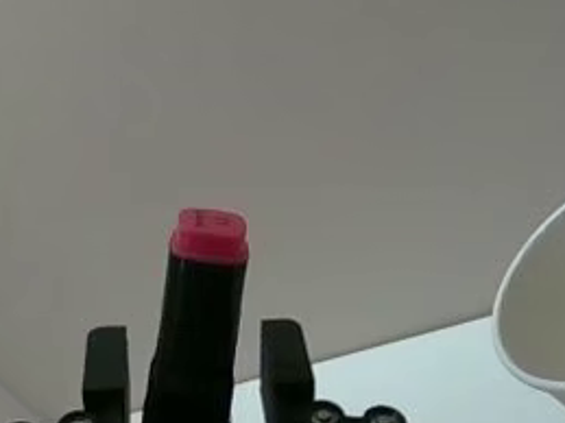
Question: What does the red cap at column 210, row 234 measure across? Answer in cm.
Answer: About 1.3 centimeters.

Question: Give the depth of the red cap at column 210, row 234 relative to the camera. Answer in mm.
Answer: About 151 millimeters.

